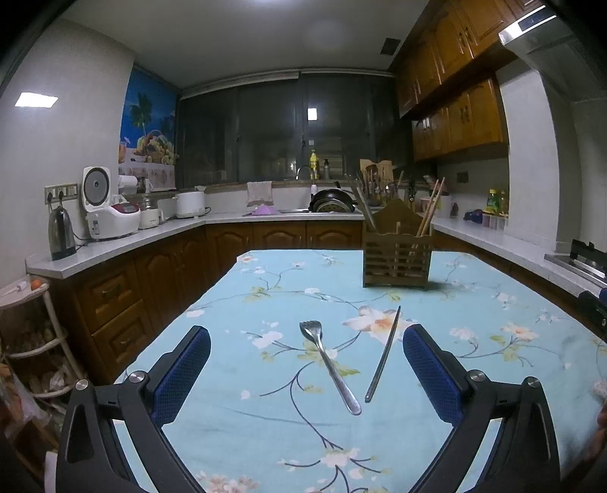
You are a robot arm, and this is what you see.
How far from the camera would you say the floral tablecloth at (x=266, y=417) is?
204 mm
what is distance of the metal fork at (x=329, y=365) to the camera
285 mm
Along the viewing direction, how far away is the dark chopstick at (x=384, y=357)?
285 mm
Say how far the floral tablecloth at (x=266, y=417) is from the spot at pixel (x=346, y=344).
162 mm
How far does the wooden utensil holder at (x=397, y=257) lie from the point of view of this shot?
479 mm
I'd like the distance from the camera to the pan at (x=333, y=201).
1627 mm
